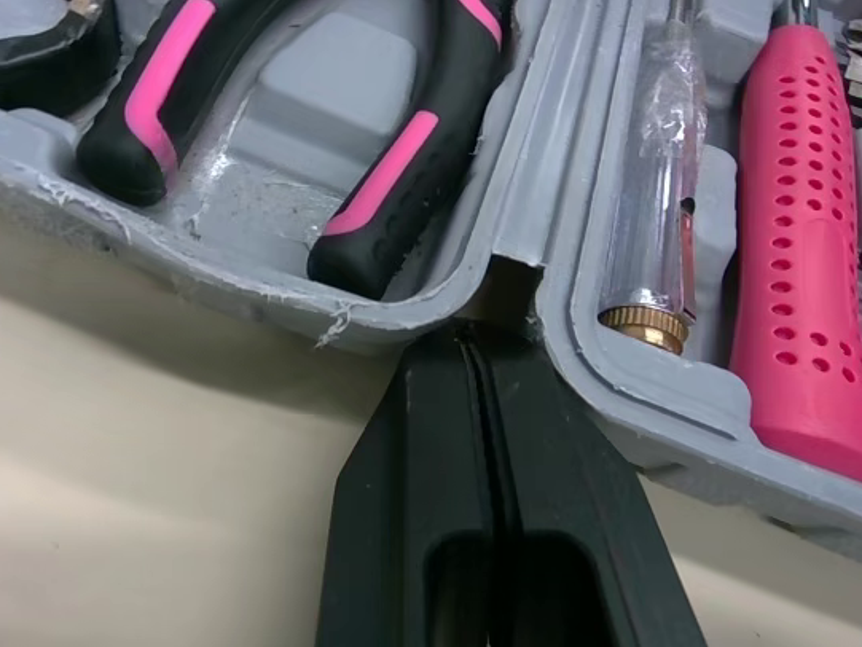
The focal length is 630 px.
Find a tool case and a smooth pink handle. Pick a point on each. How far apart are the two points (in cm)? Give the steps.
Tool case: pixel (308, 110), depth: about 10.3 cm
Smooth pink handle: pixel (800, 354), depth: about 9.1 cm
Offset across the image: about 8.5 cm
Depth offset = 10.3 - 9.1 = 1.2 cm
Straight-line distance = sqrt(offset across the image^2 + depth offset^2) = sqrt(8.5^2 + 1.2^2) = 8.6 cm
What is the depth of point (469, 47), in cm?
10.6
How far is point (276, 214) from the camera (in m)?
0.100
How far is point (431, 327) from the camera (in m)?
0.081
